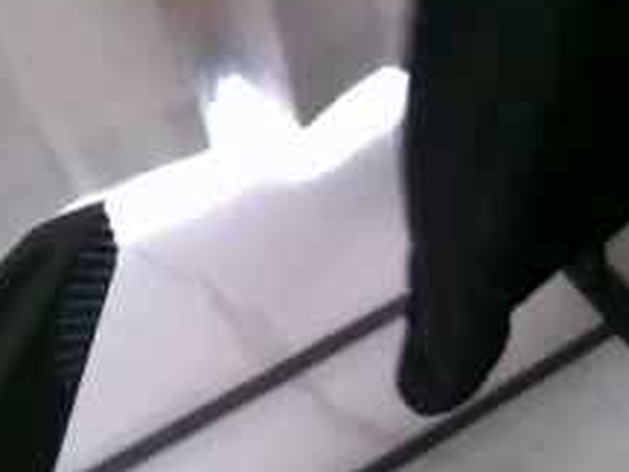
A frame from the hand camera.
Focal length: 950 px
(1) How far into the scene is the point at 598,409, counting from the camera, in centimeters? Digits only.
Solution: 89.8
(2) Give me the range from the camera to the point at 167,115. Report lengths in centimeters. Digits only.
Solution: 110.8
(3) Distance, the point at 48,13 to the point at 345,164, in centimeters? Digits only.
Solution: 35.1
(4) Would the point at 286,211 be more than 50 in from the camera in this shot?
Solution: nope
